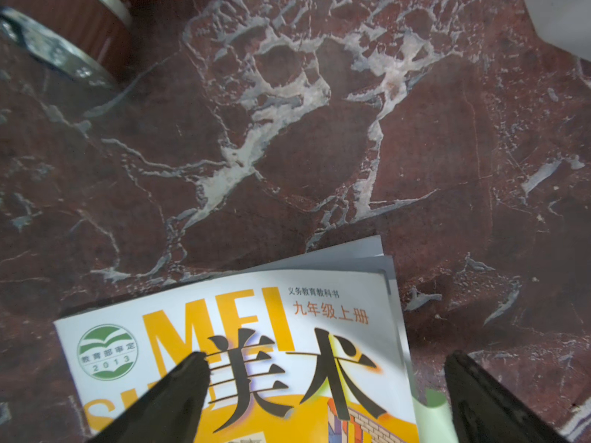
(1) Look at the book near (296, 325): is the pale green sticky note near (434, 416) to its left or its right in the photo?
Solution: right
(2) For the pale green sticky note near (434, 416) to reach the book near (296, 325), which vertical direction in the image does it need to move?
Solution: up
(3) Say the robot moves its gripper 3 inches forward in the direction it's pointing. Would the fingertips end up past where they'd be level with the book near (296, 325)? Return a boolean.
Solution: True
